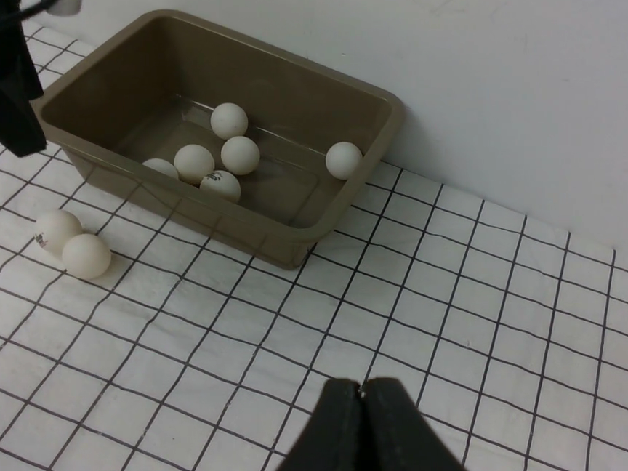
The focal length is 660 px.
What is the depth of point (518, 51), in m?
0.588
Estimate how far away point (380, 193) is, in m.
0.707
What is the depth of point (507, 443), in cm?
54.5
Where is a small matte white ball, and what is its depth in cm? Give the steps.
Location: (240, 155)
Endpoints: (221, 155), (259, 155)
Apparent size = 259 − 221 = 38 px
Physical size ≈ 3.9 cm
Distance from the camera = focal length × physical size / apparent size = 660 × 3.9 / 38 = 67.7 cm
